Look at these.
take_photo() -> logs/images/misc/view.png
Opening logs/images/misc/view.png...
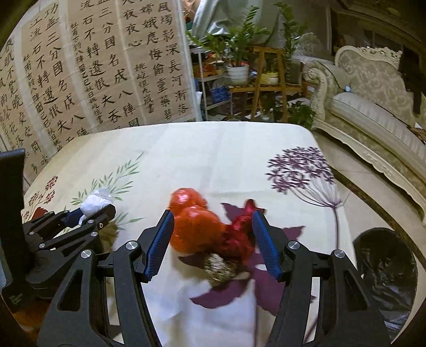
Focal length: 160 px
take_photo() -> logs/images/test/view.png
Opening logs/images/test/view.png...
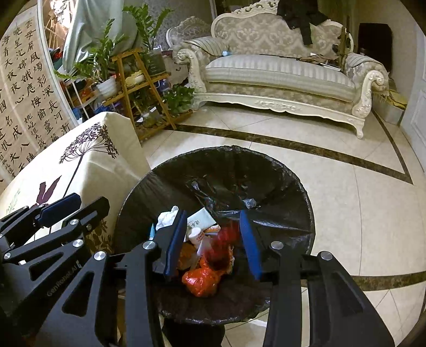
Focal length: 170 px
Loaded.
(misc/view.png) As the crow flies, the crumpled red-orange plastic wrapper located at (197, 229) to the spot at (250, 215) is 55 mm.
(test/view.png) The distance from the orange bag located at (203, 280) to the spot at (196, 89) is 1553 mm.
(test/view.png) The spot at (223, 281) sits 207 mm from the camera.
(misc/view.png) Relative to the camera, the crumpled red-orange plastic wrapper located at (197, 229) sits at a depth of 132 mm.
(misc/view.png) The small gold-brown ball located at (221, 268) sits 125 mm from the camera.
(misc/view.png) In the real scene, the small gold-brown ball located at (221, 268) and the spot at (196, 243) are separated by 32 mm, point to point.
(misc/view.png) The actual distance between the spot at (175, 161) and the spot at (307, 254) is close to 235 mm.
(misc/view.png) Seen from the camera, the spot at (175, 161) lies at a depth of 265 mm.
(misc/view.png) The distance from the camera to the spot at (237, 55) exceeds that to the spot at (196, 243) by 795 mm.
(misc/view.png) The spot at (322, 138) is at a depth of 1301 mm.
